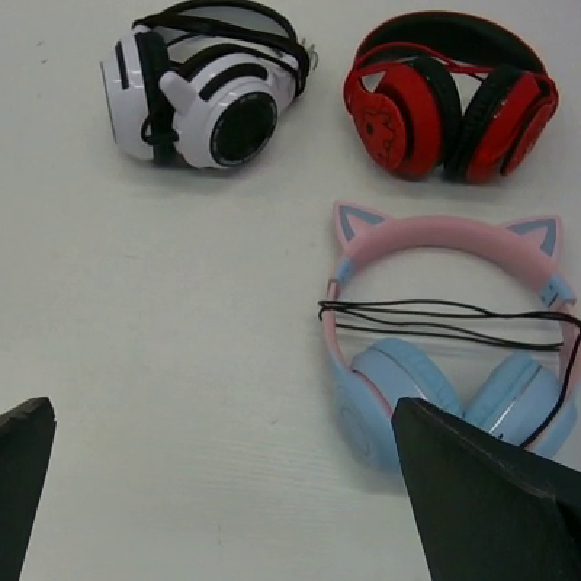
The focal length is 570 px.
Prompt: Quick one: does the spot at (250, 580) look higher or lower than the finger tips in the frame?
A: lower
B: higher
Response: A

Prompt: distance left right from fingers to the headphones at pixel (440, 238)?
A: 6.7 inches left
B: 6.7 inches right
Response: B

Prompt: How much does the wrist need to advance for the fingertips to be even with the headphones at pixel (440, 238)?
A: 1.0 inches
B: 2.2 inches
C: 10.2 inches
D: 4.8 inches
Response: C

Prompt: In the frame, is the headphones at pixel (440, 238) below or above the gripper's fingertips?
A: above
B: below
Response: A

